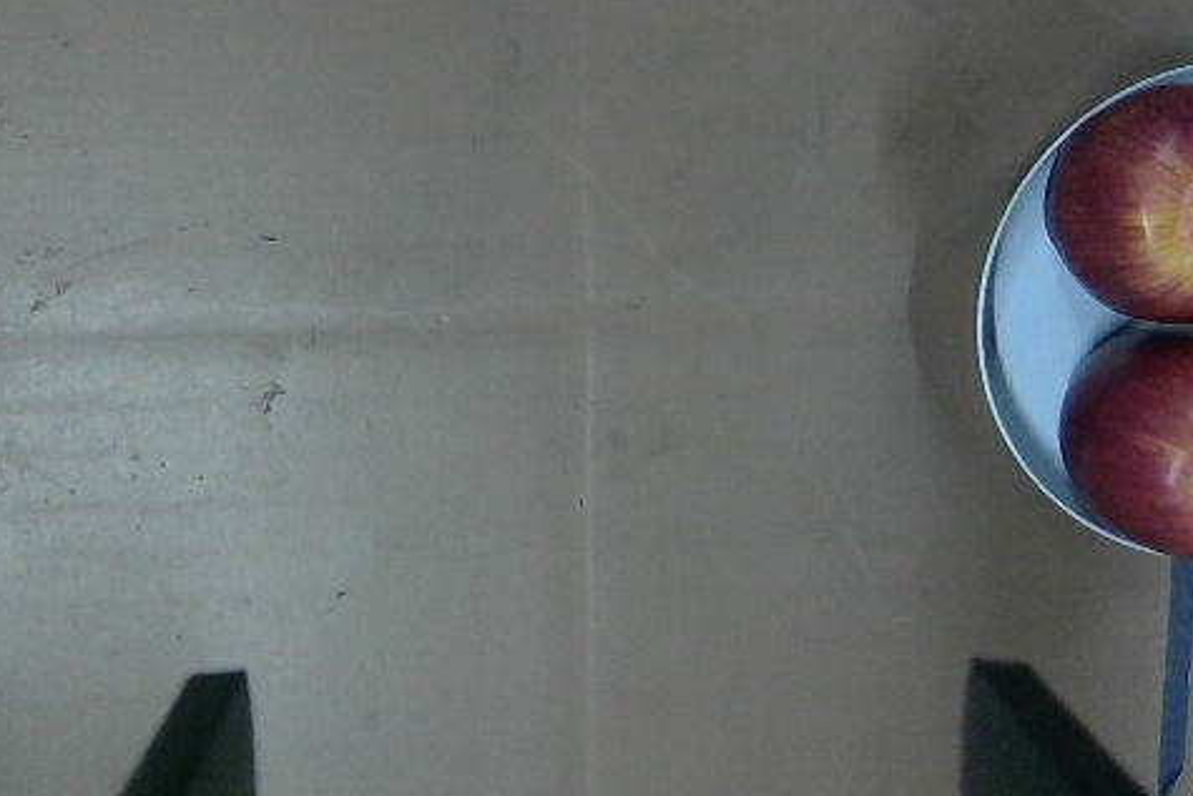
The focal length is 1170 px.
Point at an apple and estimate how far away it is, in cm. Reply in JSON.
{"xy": [1181, 187], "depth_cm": 36.4}
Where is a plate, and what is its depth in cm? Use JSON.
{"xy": [1043, 322], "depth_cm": 43.1}
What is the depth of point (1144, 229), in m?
0.368
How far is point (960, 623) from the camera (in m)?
0.453
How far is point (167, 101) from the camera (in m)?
0.433
